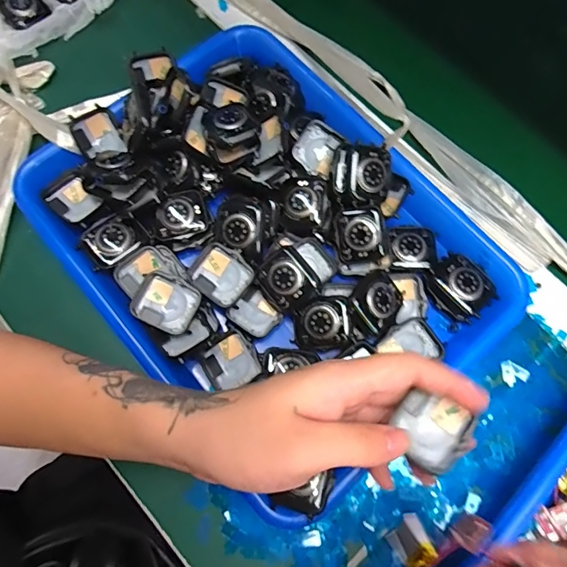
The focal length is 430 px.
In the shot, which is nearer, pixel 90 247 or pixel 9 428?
pixel 9 428

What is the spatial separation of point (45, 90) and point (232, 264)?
24.5 centimetres

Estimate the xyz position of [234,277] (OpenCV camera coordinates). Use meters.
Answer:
(-0.036, -0.005, 0.324)

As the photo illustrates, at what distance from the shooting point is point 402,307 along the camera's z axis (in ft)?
1.07

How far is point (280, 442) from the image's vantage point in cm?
19.5

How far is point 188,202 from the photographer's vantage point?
0.33m

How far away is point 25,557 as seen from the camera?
35.6 cm

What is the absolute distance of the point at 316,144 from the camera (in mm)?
345

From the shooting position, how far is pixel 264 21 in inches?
16.04

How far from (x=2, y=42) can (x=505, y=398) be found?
1.657 feet

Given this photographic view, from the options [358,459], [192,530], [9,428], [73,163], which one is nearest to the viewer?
[358,459]

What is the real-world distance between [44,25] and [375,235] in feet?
1.14

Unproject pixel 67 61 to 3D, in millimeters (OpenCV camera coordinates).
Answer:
(-198, -204, 399)

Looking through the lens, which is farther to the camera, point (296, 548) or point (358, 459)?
point (296, 548)

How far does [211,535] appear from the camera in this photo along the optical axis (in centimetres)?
29.2

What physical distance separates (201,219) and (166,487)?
19.0cm

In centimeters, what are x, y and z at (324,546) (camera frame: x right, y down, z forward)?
(2.7, 17.6, 29.2)

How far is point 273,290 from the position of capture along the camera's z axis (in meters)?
0.31

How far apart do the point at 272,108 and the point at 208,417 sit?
23.4 centimetres

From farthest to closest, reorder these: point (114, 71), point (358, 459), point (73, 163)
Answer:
point (114, 71) > point (73, 163) > point (358, 459)

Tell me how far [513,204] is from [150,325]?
0.958ft

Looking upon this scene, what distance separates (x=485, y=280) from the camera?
0.33m
